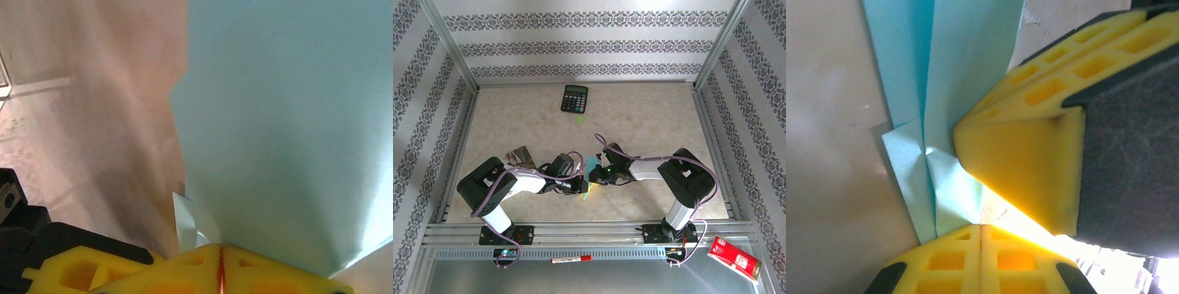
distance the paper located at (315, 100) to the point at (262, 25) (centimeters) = 2
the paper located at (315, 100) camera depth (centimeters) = 6
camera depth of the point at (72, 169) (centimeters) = 18
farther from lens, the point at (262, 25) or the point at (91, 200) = point at (91, 200)
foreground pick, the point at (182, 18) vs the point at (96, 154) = point at (182, 18)
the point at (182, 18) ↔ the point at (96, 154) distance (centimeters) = 9
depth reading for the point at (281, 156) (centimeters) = 7
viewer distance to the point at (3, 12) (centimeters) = 19
